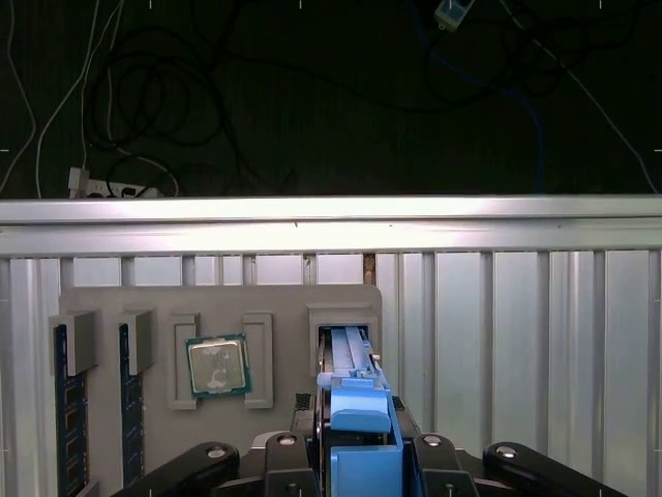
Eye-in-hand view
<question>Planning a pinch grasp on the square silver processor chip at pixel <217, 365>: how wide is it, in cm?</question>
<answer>3.6 centimetres</answer>
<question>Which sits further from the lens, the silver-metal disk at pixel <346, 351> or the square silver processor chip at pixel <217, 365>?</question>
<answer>the square silver processor chip</answer>
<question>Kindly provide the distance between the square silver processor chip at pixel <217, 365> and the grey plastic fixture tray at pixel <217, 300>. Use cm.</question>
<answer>4.0 centimetres</answer>
